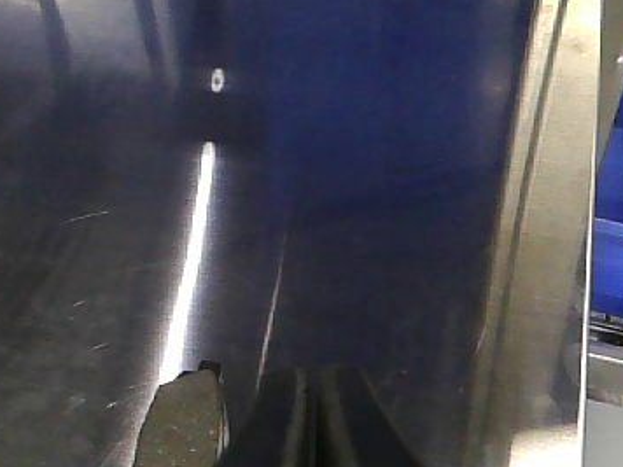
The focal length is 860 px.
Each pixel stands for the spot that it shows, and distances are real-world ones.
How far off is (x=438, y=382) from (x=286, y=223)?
10.7 cm

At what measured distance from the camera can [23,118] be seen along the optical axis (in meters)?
0.46

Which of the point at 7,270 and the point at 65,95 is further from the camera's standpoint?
the point at 65,95

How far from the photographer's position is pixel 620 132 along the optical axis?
124.2 centimetres

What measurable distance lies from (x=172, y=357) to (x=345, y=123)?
15.7 centimetres

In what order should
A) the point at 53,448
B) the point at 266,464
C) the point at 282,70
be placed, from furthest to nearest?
1. the point at 282,70
2. the point at 53,448
3. the point at 266,464

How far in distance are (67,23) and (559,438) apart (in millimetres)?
357

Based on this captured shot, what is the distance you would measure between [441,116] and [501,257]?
0.310 ft

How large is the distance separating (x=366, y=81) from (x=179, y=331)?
17.9 cm

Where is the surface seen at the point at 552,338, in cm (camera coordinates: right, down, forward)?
(10.1, 4.4, 36.6)

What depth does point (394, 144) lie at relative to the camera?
1.441 feet

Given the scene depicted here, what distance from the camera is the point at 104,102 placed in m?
0.47

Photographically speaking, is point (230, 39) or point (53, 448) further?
point (230, 39)

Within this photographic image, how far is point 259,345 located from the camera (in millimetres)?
370

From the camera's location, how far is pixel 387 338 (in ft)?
1.21

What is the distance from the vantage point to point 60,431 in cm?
34.8

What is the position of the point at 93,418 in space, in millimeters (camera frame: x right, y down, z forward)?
(-88, 75, 351)

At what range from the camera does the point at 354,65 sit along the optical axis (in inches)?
18.76

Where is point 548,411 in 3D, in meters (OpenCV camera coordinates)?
(0.094, 0.071, 0.346)

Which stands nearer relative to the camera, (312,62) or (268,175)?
(268,175)

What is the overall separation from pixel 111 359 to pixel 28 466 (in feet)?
0.17

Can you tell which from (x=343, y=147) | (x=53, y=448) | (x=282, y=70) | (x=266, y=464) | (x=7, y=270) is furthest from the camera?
(x=282, y=70)

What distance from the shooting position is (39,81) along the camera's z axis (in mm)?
480
